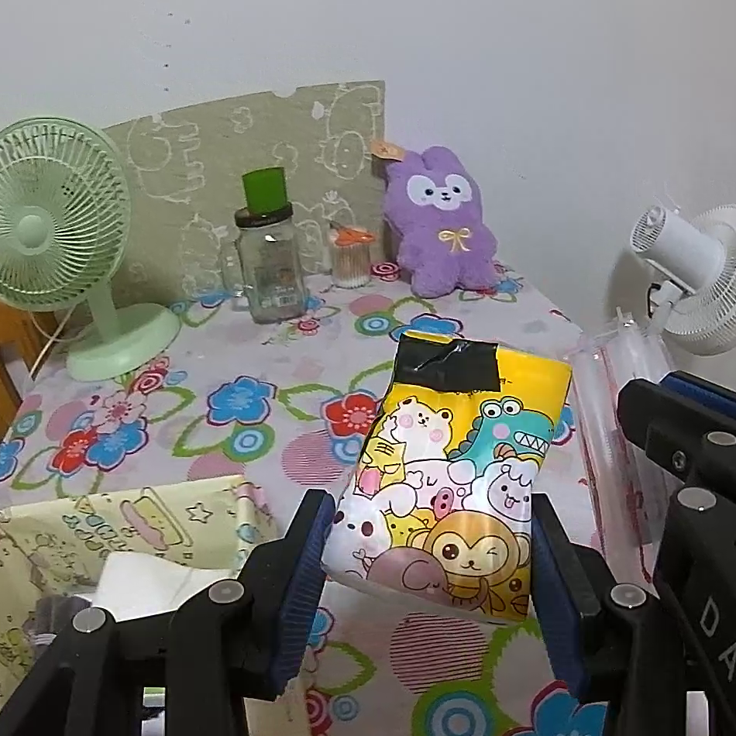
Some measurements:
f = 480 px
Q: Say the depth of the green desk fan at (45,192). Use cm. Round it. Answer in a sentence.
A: The green desk fan at (45,192) has a depth from the camera of 32 centimetres.
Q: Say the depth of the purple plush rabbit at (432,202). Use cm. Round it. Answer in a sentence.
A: The purple plush rabbit at (432,202) has a depth from the camera of 60 centimetres.
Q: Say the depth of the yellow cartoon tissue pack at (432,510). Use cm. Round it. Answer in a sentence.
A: The yellow cartoon tissue pack at (432,510) has a depth from the camera of 11 centimetres.
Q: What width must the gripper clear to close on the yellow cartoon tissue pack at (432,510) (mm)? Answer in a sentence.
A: To fit around the yellow cartoon tissue pack at (432,510), the fingers should spread 44 millimetres.
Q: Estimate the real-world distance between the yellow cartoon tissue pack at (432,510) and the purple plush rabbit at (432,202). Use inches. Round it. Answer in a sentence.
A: The actual distance between the yellow cartoon tissue pack at (432,510) and the purple plush rabbit at (432,202) is close to 22 inches.
